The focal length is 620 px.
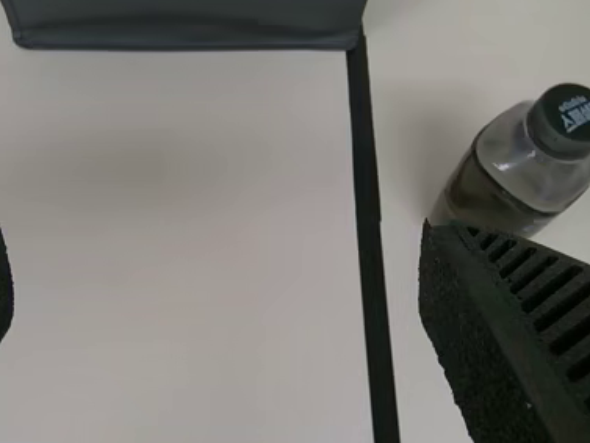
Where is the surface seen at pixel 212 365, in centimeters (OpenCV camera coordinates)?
(-5.7, 9.8, 42.0)

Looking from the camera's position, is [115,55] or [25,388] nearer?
[25,388]

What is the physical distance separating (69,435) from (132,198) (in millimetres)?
173

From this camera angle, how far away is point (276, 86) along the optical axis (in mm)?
515

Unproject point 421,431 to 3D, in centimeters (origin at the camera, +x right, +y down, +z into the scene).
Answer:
(8.4, 13.9, 41.8)

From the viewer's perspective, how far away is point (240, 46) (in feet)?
1.707

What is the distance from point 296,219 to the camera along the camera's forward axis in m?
0.469

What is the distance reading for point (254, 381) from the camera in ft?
1.375

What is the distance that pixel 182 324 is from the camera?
429 mm

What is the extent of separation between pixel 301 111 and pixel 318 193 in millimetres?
75

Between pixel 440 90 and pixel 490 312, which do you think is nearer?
pixel 490 312

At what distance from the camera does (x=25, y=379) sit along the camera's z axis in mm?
404

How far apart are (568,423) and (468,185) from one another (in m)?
0.336

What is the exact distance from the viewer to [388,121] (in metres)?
0.512

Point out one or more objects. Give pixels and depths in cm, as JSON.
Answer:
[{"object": "bottle", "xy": [517, 172], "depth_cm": 35.8}]

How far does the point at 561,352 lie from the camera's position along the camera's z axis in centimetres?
8.4

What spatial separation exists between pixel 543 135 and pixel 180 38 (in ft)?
1.003

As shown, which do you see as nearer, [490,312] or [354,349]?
[490,312]
